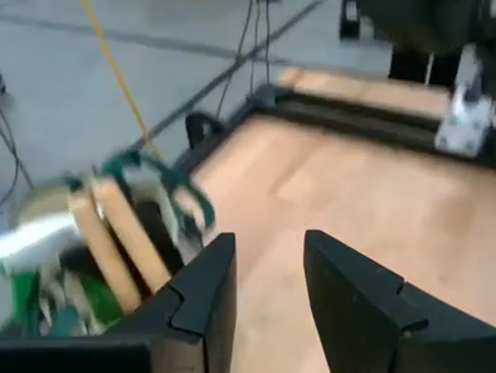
From the current fingertip position, the pale wooden tool handle at (101, 245) is reached by moving 9.9 cm to the left, 8.8 cm down and 15.3 cm forward.
